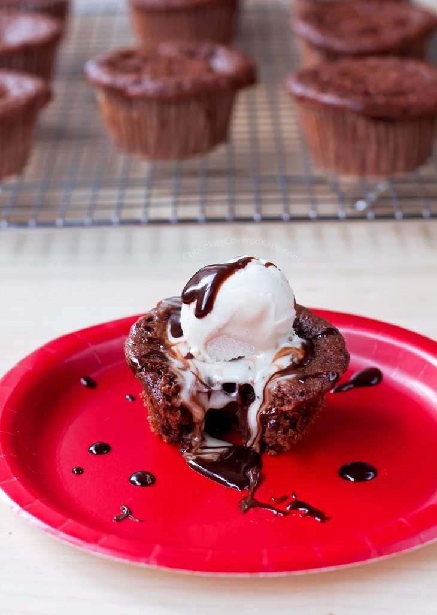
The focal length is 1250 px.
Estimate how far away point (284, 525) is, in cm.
34.9
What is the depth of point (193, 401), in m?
0.376
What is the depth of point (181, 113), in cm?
60.9
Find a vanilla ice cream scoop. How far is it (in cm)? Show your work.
Location: (237, 309)
Endpoints: (182, 327), (293, 292)
Size in the image = √((293 - 182)² + (327 - 292)²) = 116 px
Real size ≈ 3.5 cm
Depth = focal length × real size / size in the image = 1250 × 3.5 / 116 = 37.7 cm
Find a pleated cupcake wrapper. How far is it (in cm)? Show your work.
Location: (167, 123)
Endpoints: (106, 123), (228, 123)
Size in the image = 228 - 106 = 122 px
Real size ≈ 6.1 cm
Depth = focal length × real size / size in the image = 1250 × 6.1 / 122 = 62.5 cm
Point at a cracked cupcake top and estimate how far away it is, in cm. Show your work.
Location: (172, 70)
Endpoints: (86, 72), (254, 69)
Size in the image = √((254 - 86)² + (72 - 69)²) = 168 px
Real size ≈ 8.4 cm
Depth = focal length × real size / size in the image = 1250 × 8.4 / 168 = 62.5 cm
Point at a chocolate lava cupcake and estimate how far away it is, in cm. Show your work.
Location: (235, 379)
Endpoints: (127, 360), (346, 364)
Size in the image = √((346 - 127)² + (364 - 360)²) = 219 px
Real size ≈ 6.6 cm
Depth = focal length × real size / size in the image = 1250 × 6.6 / 219 = 37.7 cm
